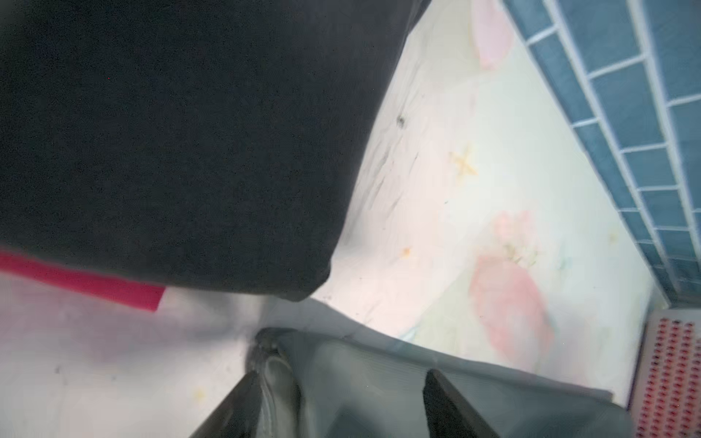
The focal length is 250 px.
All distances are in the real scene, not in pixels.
the spot at (596, 354) to the spot at (610, 25) straight line = 37.6 cm.
real distance the spot at (391, 318) to the spot at (565, 415) = 30.5 cm.
nearer the camera, the spot at (563, 193) or the spot at (391, 318) = The spot at (391, 318).
the spot at (565, 415) observed depth = 28.7 cm.
range to the spot at (356, 256) = 13.8 cm.
the spot at (582, 90) camera range = 24.9 cm.
